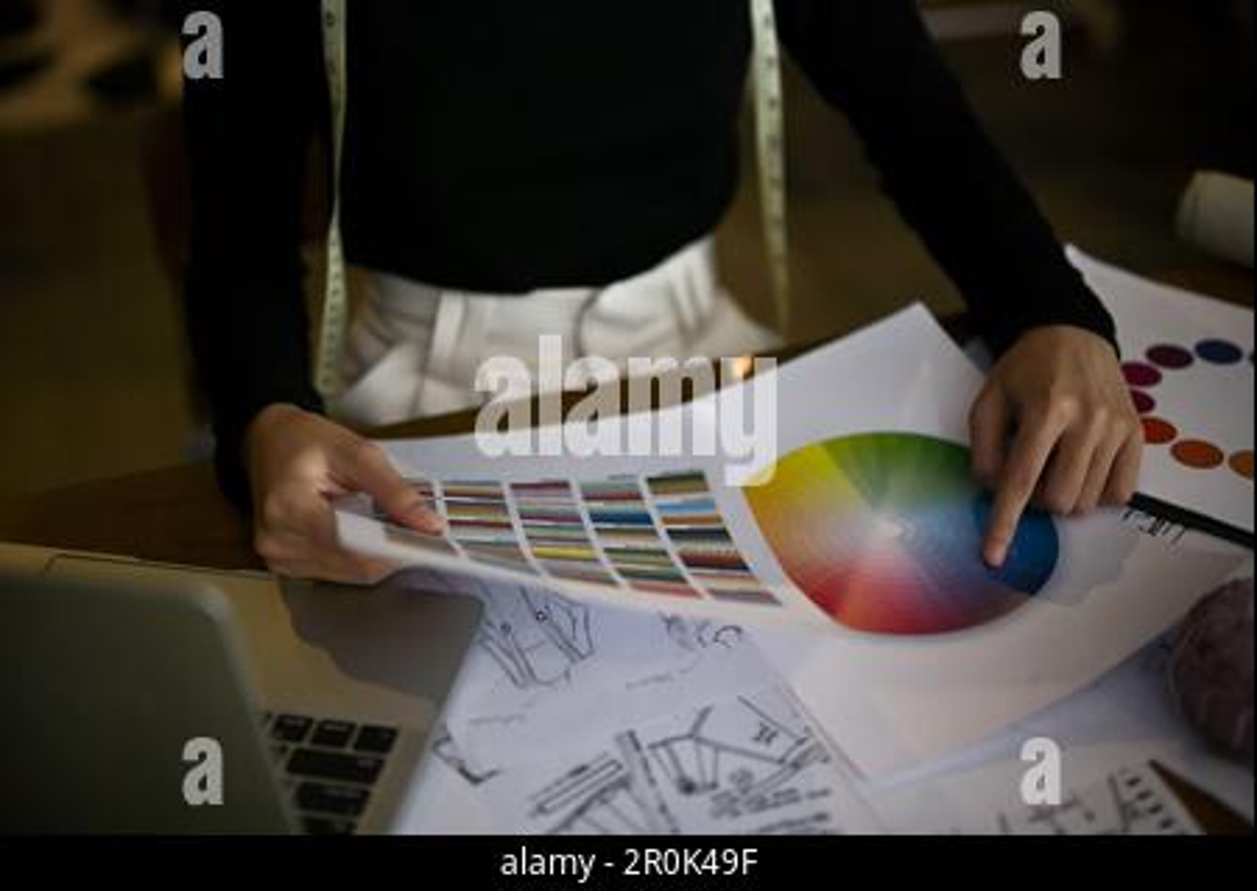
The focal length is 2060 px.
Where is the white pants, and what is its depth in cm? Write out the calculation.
Position in the image: (481, 325)
Edges: (347, 358), (733, 303)
Size in pixels = sqrt((733 - 347)^2 + (358 - 303)^2) = 390 px
True size: about 28.3 cm
Distance = focal length * true size / size in pixels = 2060 * 28.3 / 390 = 149.5 cm
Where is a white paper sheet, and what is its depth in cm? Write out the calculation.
Position in the image: (842, 660)
Edges: (398, 451), (1169, 627)
Size in pixels = sqrt((1169 - 398)^2 + (627 - 451)^2) = 791 px
True size: about 41.8 cm
Distance = focal length * true size / size in pixels = 2060 * 41.8 / 791 = 108.9 cm
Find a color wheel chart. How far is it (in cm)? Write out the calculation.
Position in the image: (895, 534)
Edges: (744, 490), (1046, 582)
Size in pixels = sqrt((1046 - 744)^2 + (582 - 490)^2) = 316 px
True size: about 17.6 cm
Distance = focal length * true size / size in pixels = 2060 * 17.6 / 316 = 114.7 cm
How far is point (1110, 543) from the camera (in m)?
1.141
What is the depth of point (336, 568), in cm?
113.5
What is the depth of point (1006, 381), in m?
1.240
